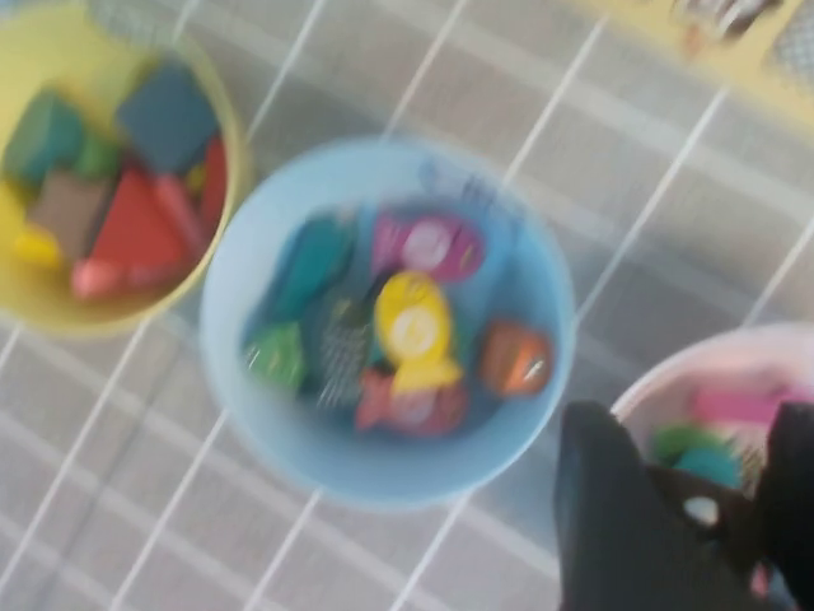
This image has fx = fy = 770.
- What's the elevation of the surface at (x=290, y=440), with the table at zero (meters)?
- 0.034 m
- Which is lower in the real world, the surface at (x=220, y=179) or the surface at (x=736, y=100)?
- The surface at (x=736, y=100)
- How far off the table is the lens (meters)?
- 0.285 m
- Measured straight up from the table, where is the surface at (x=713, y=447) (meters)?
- 0.021 m
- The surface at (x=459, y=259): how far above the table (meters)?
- 0.018 m
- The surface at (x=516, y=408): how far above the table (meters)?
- 0.023 m
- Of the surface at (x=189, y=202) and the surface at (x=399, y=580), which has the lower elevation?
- The surface at (x=399, y=580)
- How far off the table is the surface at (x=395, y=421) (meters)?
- 0.019 m
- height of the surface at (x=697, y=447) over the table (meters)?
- 0.023 m
